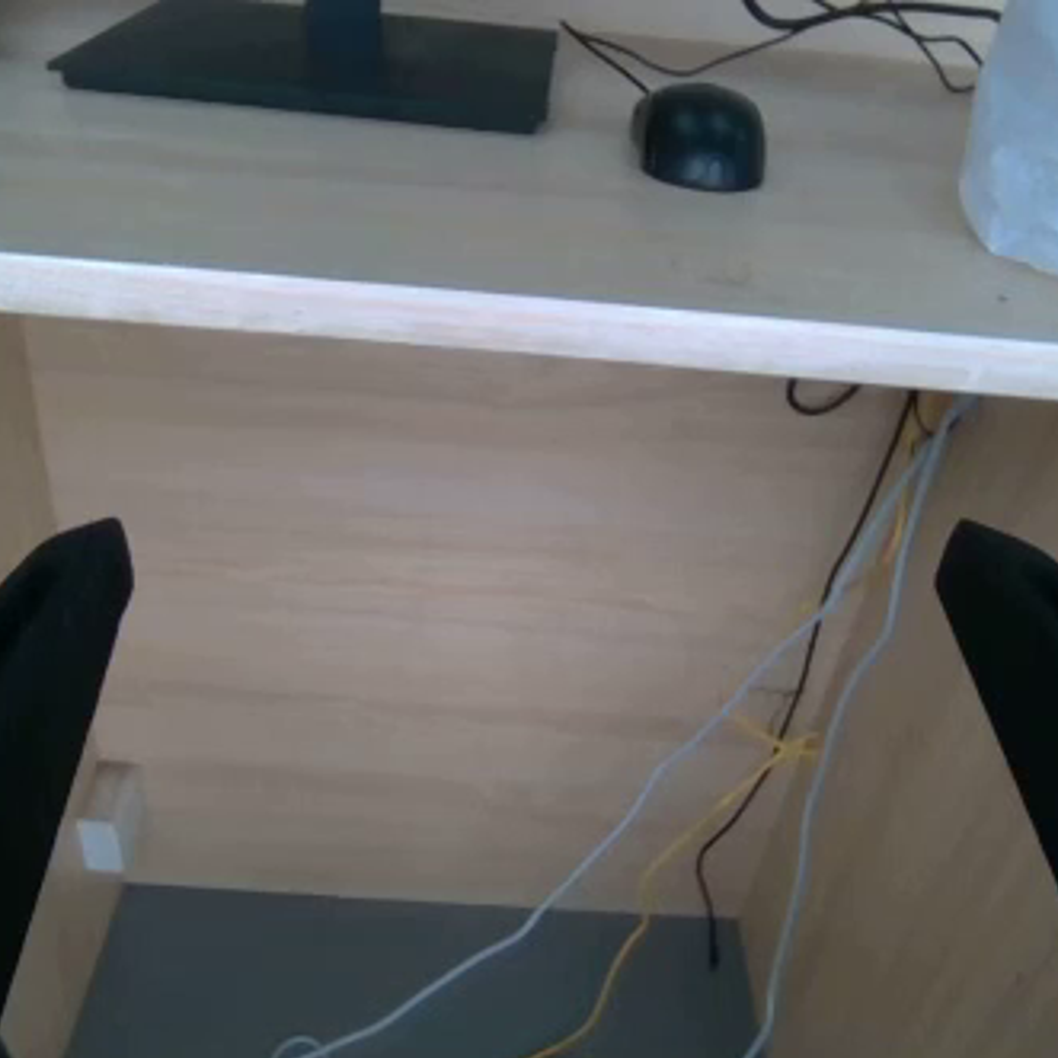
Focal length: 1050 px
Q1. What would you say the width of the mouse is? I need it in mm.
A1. approx. 51 millimetres

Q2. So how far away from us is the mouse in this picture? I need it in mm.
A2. approx. 412 millimetres

